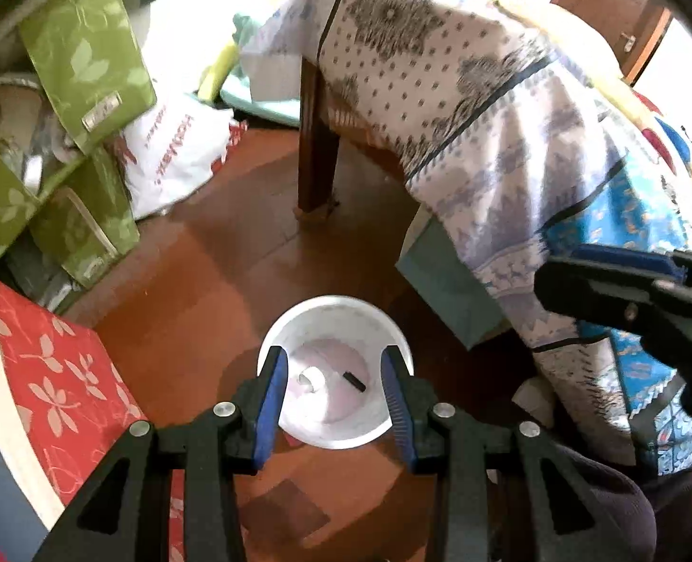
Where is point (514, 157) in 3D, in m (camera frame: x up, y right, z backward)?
(0.096, 0.132, -0.187)

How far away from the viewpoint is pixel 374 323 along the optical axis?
0.371 metres

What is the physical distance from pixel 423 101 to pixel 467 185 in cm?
9.1

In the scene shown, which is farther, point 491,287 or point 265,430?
point 491,287

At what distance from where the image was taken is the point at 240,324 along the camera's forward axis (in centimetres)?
52.8

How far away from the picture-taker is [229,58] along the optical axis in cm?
61.9

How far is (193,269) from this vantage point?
55.3 cm

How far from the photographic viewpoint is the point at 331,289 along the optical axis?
0.583m

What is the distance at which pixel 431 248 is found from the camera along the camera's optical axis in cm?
51.3

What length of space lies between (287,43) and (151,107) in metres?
0.207

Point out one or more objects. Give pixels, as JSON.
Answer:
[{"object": "bucket", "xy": [394, 339]}]

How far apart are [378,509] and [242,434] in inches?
20.92

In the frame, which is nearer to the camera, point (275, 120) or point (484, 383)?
point (484, 383)

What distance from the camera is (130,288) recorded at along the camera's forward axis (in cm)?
51.0

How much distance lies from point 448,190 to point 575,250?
0.406ft

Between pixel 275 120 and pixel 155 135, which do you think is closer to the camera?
pixel 155 135

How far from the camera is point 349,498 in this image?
1.401ft

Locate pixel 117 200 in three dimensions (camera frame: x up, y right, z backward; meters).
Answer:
(0.170, -0.473, -0.455)
